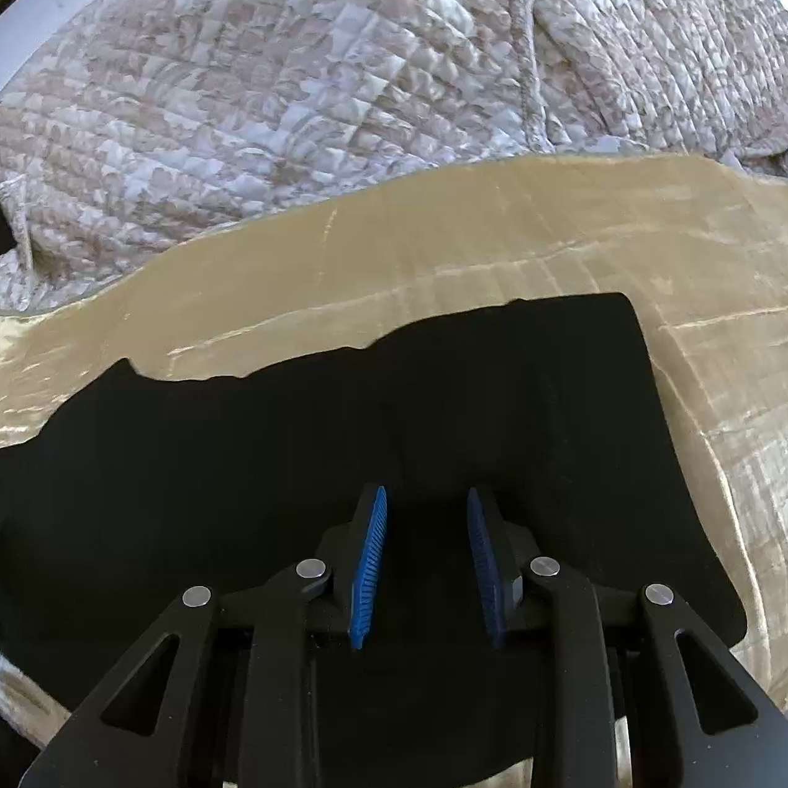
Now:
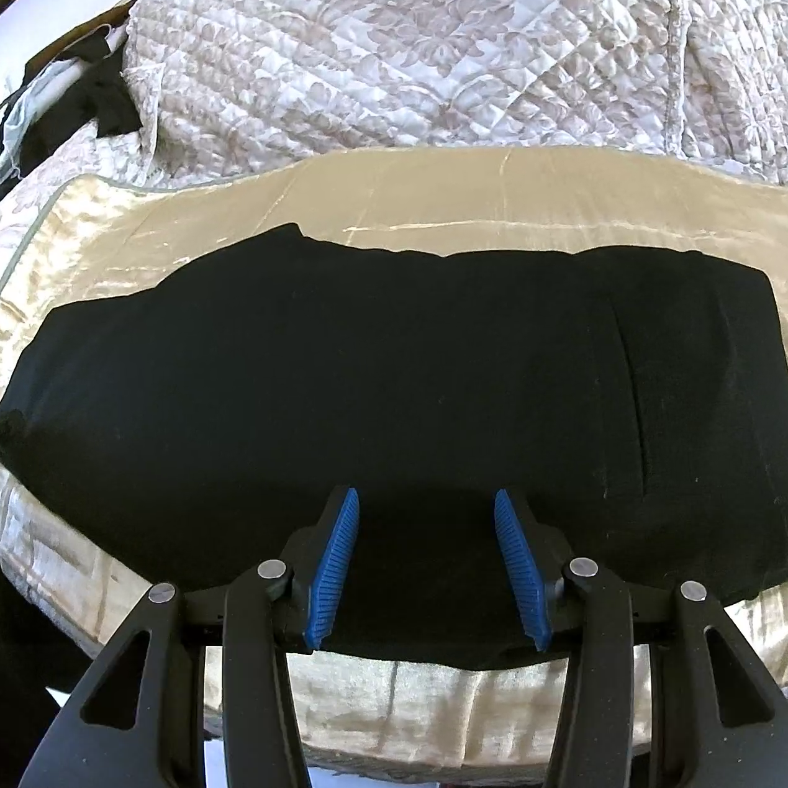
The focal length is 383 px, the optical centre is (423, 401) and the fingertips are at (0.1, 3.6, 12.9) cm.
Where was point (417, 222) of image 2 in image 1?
[230, 330]
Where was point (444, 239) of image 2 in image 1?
[251, 348]
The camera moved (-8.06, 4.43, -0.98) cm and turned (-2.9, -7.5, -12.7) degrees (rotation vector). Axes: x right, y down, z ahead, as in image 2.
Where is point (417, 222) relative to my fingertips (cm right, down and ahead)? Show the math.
Match in image 1: (230, 330)
Lens distortion: too large to triangulate
Estimated depth: about 25.2 cm
Right of the camera: about -0.4 cm
Down from the camera: about -12.7 cm
Offset = (right, down, depth) - fingertips = (-0.4, -12.7, 25.2) - (0.1, 3.6, 12.9) = (-0.5, -16.3, 12.3) cm
Between the fingers? no
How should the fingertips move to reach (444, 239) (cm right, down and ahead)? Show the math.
Match in image 1: (251, 348)
Lens distortion: too large to triangulate
Estimated depth: about 23.5 cm
Right of the camera: about 1.4 cm
Down from the camera: about -10.6 cm
Offset = (right, down, depth) - fingertips = (1.4, -10.6, 23.5) - (0.1, 3.6, 12.9) = (1.3, -14.2, 10.6) cm
Between the fingers? no
